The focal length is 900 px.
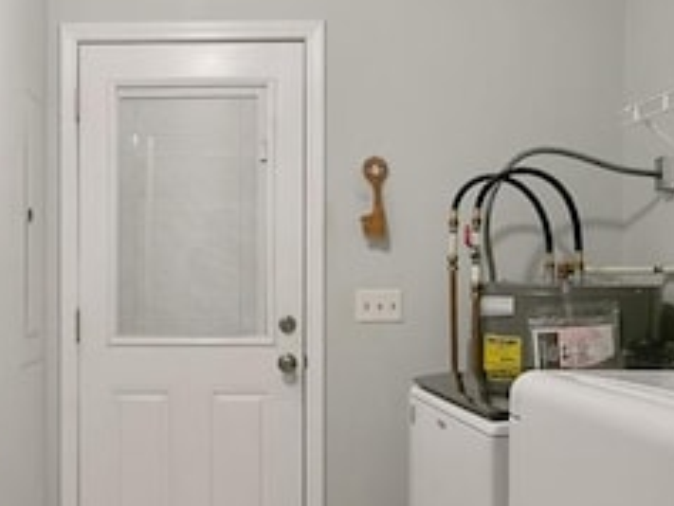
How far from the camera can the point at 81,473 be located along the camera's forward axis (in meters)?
3.02

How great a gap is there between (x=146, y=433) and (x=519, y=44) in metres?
1.88

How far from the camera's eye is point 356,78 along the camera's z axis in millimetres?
3264

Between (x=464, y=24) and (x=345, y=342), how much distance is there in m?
1.18

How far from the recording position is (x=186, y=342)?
3.14 meters

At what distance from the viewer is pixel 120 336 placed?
10.2 ft

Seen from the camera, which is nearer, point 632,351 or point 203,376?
point 632,351

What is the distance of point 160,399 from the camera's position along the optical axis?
10.2 feet

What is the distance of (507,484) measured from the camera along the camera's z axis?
1746 mm

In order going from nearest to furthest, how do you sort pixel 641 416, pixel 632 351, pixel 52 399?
pixel 641 416 → pixel 632 351 → pixel 52 399

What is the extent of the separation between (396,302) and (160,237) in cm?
86

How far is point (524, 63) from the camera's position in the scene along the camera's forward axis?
3353 mm

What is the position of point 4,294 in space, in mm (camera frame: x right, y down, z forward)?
(-945, 114, 2437)

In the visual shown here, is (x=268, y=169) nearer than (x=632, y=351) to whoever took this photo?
No

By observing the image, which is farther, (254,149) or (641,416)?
(254,149)

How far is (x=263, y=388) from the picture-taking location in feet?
10.4

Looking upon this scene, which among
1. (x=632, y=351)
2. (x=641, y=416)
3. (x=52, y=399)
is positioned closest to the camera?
(x=641, y=416)

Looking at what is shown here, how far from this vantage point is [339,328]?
10.5ft

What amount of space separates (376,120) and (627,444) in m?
2.15

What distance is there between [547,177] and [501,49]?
0.59 meters

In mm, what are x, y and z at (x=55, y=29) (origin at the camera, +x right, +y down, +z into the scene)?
(-993, -777, 3126)

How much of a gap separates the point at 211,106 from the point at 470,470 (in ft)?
5.93

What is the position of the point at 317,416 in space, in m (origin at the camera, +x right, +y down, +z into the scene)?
(-0.08, 0.58, 3.15)
